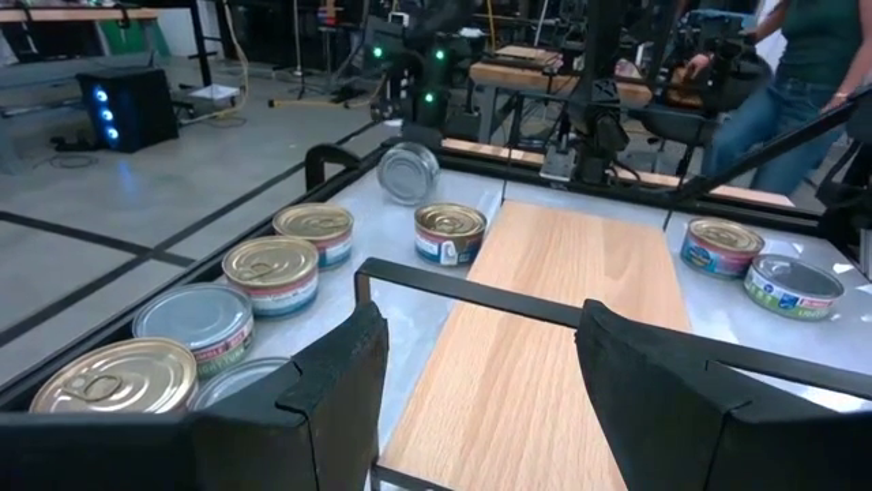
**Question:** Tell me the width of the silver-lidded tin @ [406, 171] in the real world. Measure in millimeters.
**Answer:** 91 mm

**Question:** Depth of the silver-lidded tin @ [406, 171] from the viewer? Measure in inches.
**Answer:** 25.7 in

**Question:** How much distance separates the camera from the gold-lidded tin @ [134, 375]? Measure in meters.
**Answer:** 0.297 m

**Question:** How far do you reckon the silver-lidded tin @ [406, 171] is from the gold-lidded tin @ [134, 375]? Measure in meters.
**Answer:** 0.438 m

